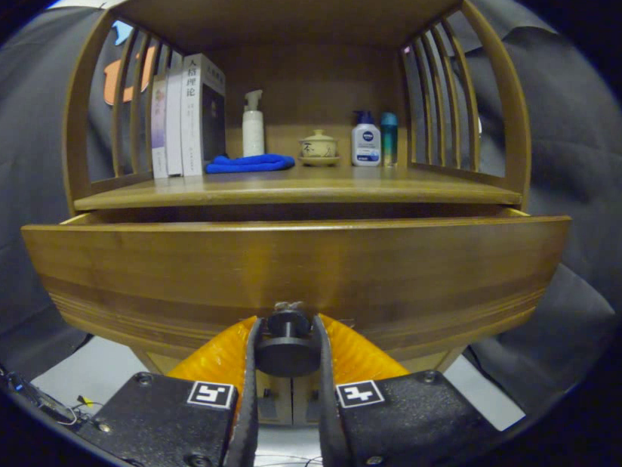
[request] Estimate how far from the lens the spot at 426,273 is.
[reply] 14.7 centimeters
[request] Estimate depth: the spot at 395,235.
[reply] 13.8 centimeters
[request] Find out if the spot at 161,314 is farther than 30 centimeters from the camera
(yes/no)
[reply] no
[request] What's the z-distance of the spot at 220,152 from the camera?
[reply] 46.2 centimeters
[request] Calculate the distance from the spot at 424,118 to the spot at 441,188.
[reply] 31.5 centimeters
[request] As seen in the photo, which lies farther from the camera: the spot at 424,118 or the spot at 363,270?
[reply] the spot at 424,118
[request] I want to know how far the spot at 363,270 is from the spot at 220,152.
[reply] 44.6 centimeters
